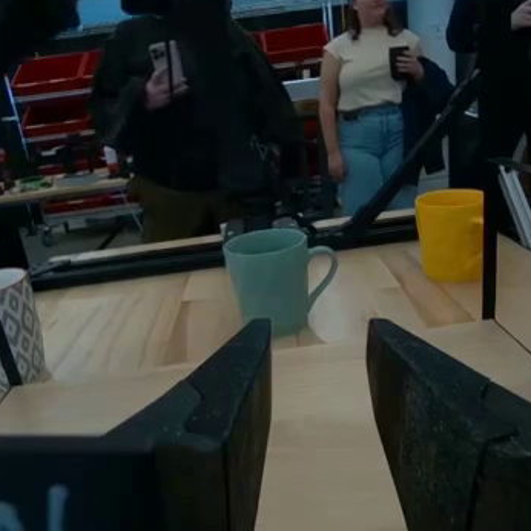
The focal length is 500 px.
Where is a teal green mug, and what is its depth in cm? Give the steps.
Position in the image: (277, 267)
Opposite edges: (271, 229), (301, 328)
Apparent size = √((301 - 271)² + (328 - 229)²) = 103 px
True size ≈ 11.5 cm
Distance = focal length × true size / apparent size = 500 × 11.5 / 103 = 55.8 cm
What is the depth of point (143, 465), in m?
0.035
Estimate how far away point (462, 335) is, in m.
0.404
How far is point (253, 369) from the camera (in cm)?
8.0
